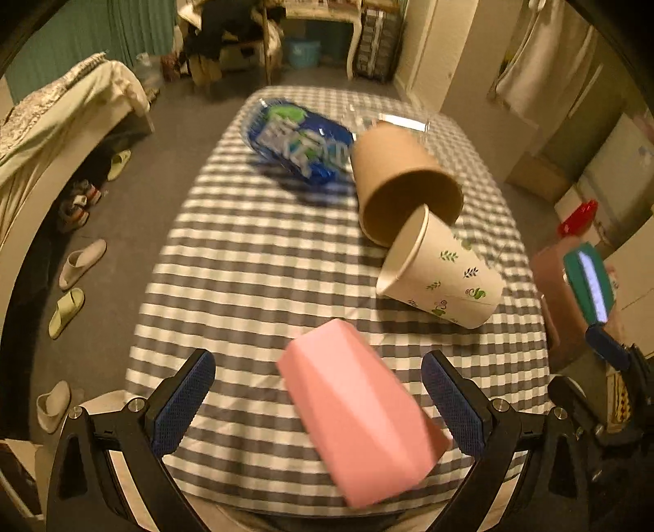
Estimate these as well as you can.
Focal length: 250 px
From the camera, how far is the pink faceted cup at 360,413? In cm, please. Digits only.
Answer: 10.2
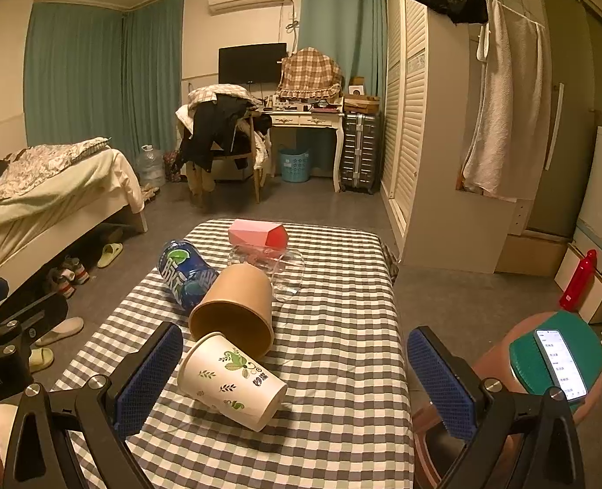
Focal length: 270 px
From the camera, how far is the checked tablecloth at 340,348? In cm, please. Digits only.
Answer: 28.8
